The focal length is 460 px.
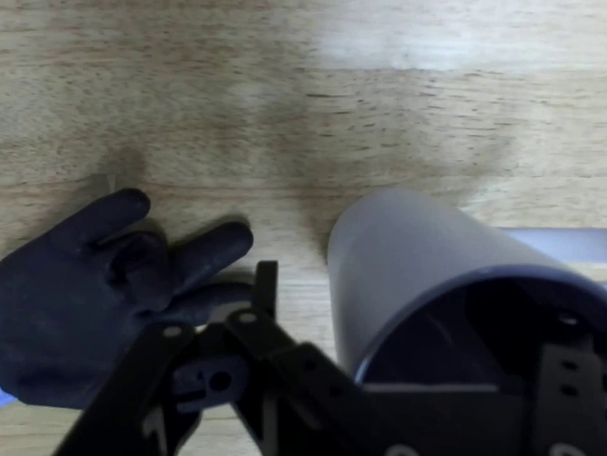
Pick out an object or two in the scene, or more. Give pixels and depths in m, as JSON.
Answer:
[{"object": "black glove", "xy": [62, 322], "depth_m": 0.235}, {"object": "white mug", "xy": [403, 272], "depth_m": 0.137}, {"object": "pale wooden table", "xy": [214, 120], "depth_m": 0.225}]

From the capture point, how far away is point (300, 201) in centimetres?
24.0

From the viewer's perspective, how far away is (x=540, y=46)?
0.22m

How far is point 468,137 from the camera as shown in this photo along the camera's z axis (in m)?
0.23

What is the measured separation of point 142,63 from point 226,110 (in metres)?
0.04

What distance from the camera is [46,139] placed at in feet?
0.73

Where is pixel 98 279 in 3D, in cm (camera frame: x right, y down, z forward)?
(-10.2, 2.6, 22.7)

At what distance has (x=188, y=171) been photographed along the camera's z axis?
23.2 centimetres

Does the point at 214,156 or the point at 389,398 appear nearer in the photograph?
the point at 389,398

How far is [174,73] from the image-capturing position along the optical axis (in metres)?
0.22

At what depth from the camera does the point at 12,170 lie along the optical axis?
0.747 feet

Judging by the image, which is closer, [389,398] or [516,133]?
[389,398]

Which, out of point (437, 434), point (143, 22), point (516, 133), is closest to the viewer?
point (437, 434)

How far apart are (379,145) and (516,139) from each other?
69 millimetres

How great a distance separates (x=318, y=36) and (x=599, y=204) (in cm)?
17.0

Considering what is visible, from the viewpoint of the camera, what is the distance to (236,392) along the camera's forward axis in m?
0.12

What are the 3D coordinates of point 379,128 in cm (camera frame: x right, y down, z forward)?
(3.7, -4.9, 23.0)

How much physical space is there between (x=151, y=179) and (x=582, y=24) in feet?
0.72
